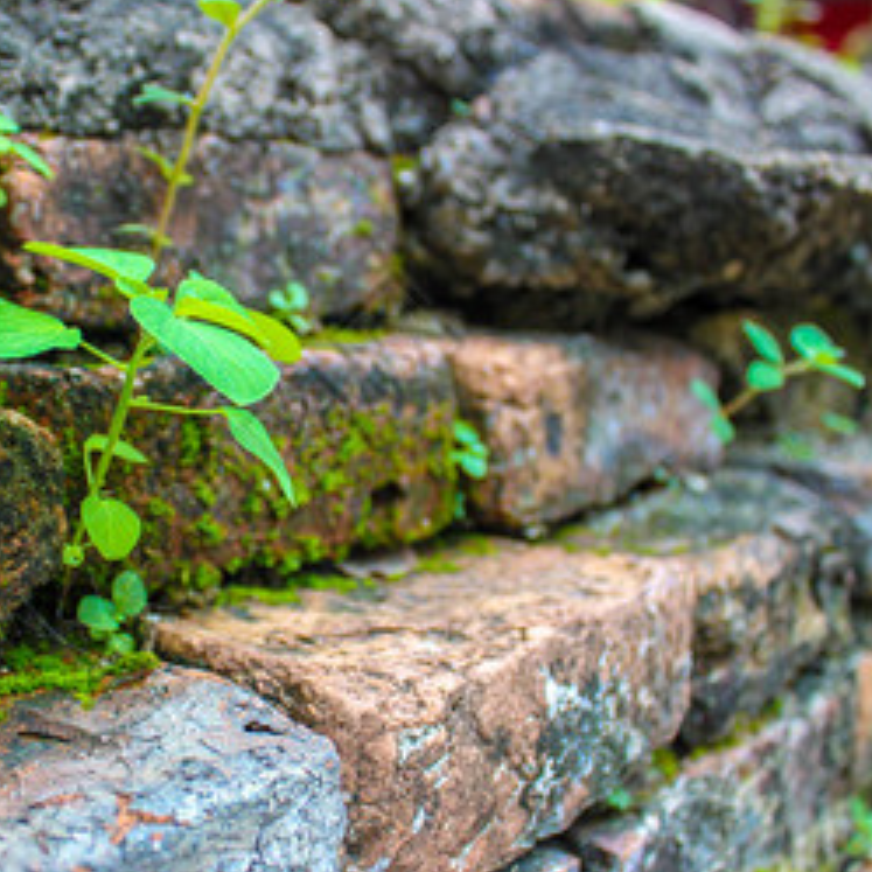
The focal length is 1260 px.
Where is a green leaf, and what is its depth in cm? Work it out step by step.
Pixel: (211, 351)
Edges: (131, 302), (271, 390)
Span in the image = √((271 − 131)² + (390 − 302)²) = 165 px
Actual span ≈ 3.7 cm
Depth = focal length × actual span / span in the image = 1260 × 3.7 / 165 = 28.3 cm
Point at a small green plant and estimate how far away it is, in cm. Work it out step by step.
Pixel: (775, 372)
Edges: (705, 404), (835, 344)
Span in the image = √((835 − 705)² + (404 − 344)²) = 143 px
Actual span ≈ 5.2 cm
Depth = focal length × actual span / span in the image = 1260 × 5.2 / 143 = 45.8 cm
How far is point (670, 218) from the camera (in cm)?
46.7
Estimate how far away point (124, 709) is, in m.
0.307
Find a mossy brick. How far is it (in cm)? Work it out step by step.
Pixel: (464, 698)
Edges: (169, 656), (688, 670)
Span in the image = √((688 − 169)² + (670 − 656)²) = 519 px
Actual span ≈ 14.2 cm
Depth = focal length × actual span / span in the image = 1260 × 14.2 / 519 = 34.5 cm
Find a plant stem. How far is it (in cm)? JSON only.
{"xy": [197, 120], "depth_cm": 39.9}
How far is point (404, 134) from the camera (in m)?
0.477
